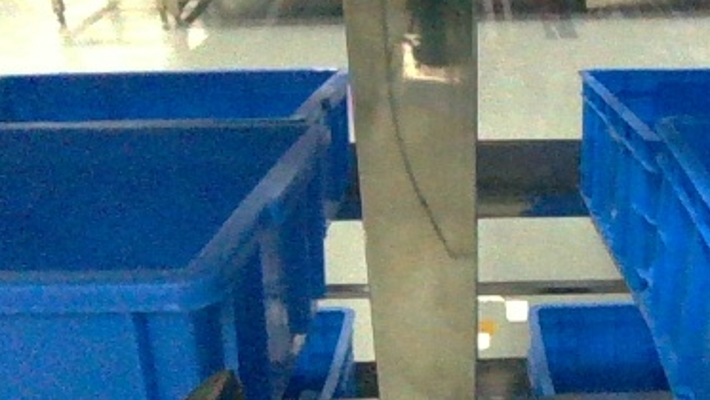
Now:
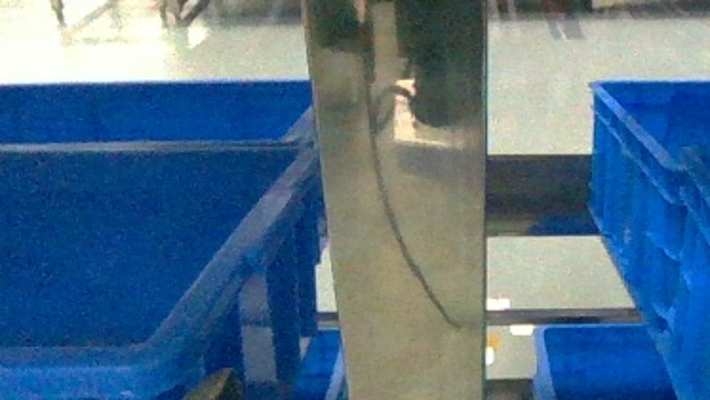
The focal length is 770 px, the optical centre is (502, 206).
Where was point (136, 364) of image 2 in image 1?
[177, 283]
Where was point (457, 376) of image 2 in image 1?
[454, 259]
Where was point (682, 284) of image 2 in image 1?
[659, 244]
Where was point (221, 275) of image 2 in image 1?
[245, 220]
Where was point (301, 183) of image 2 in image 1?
[311, 155]
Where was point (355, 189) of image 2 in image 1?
[374, 99]
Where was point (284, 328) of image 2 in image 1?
[296, 282]
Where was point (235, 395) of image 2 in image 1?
on the gripper
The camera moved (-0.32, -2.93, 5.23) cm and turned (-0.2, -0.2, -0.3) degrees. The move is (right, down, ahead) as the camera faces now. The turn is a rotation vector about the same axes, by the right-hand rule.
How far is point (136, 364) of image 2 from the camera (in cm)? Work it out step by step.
Same point in image 1: (177, 283)
Lens distortion: small
With the camera's turn undone = (177, 283) rotated by (0.2, 0.2, 0.3) degrees = (180, 278)
Parallax in y = 278 - 364 = -86 px
Pixels from centre = 278 - 206 = 72 px
Depth = (focal length × move down - pixels from centre × move ahead) / parallax = (770 × (-2.93) - 72 × 5.23) / (-86) = (-2256.1 - 376.56) / (-86) = -2632.66 / (-86) = 30.6 cm
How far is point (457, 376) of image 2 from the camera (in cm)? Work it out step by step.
Same point in image 1: (454, 259)
Lens distortion: small
With the camera's turn undone = (454, 259) rotated by (0.2, 0.2, 0.3) degrees = (456, 256)
Parallax in y = 256 - 376 = -120 px
Pixels from centre = 256 - 206 = 50 px
Depth = (focal length × move down - pixels from centre × move ahead) / parallax = (770 × (-2.93) - 50 × 5.23) / (-120) = (-2256.1 - 261.5) / (-120) = -2517.6 / (-120) = 21.0 cm
